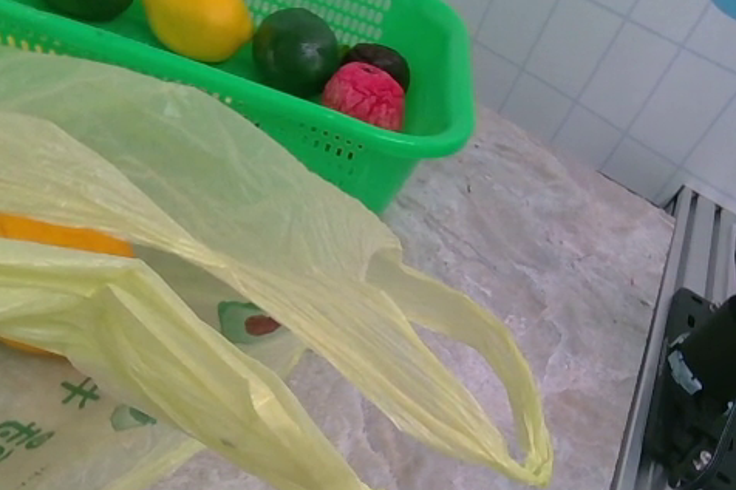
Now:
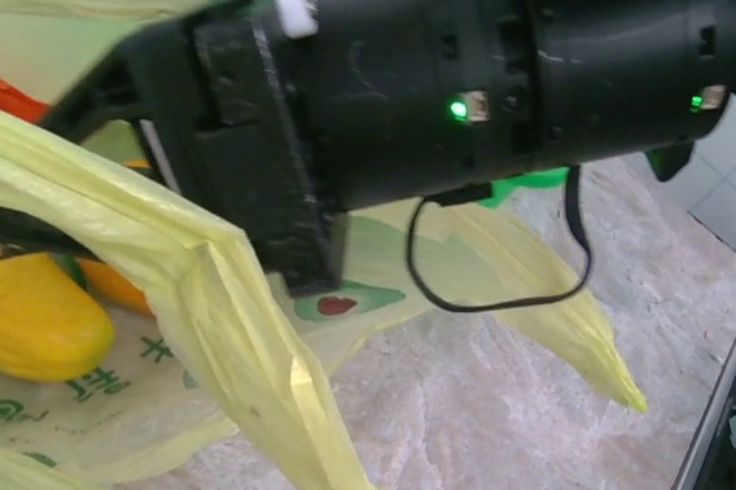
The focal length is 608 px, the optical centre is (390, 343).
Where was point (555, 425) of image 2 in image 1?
[498, 392]
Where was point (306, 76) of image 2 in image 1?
moved
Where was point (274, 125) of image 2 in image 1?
moved
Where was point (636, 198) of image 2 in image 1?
[543, 164]
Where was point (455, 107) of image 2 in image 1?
moved
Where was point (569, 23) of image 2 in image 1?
moved
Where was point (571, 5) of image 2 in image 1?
moved
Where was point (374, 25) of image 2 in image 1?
moved
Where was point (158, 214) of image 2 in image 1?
moved
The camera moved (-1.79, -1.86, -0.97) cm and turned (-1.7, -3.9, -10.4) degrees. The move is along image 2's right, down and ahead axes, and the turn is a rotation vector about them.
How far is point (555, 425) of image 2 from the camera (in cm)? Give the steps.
In image 1: (498, 392)
Lens distortion: small
With the camera's turn undone = (498, 392) rotated by (1.7, 3.9, 10.4) degrees = (532, 397)
Parallax in y = 397 - 425 = -28 px
Pixels from centre = 397 - 343 = 54 px
Depth = (focal length * move down - pixels from centre * move ahead) / parallax = (608 * (-1.86) - 54 * (-0.97)) / (-28) = (-1130.88 - (-52.38)) / (-28) = -1078.5 / (-28) = 38.5 cm
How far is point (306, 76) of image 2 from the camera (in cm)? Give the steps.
In image 1: it moved, so can't triangulate
Depth by eye ~ 13.7 cm
